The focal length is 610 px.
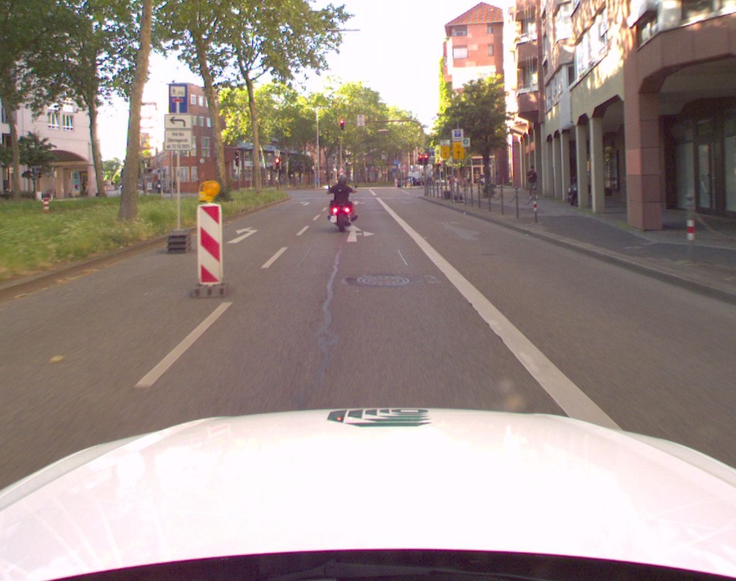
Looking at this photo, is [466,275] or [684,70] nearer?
[466,275]

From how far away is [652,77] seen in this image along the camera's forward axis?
12.4 metres

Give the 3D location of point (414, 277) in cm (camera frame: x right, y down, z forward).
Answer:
(71, -24, 970)

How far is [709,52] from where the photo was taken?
10.5 meters

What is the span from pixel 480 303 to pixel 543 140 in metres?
29.1

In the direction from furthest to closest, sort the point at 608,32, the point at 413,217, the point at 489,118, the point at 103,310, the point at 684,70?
the point at 489,118
the point at 413,217
the point at 608,32
the point at 684,70
the point at 103,310

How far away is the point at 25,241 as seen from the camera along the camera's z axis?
11.4 metres

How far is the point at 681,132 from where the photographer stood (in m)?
19.9

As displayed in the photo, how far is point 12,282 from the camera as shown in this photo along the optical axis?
8.74 meters

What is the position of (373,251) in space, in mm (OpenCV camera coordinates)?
(99, -863, 13146)

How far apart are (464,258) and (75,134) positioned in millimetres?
66834

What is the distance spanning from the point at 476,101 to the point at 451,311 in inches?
1170

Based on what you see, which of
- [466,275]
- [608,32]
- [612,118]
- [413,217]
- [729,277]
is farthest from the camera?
[413,217]

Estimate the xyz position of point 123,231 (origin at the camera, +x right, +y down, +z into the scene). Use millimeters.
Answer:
(-5426, -1307, 13581)

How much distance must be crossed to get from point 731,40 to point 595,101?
8882 mm

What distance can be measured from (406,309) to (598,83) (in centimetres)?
1426

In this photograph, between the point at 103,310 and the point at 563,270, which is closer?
the point at 103,310

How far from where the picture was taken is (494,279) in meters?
9.42

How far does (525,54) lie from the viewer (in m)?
34.2

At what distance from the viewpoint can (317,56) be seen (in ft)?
133

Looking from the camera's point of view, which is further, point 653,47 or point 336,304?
point 653,47

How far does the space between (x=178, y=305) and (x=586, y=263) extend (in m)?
7.04

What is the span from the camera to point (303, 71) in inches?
1470
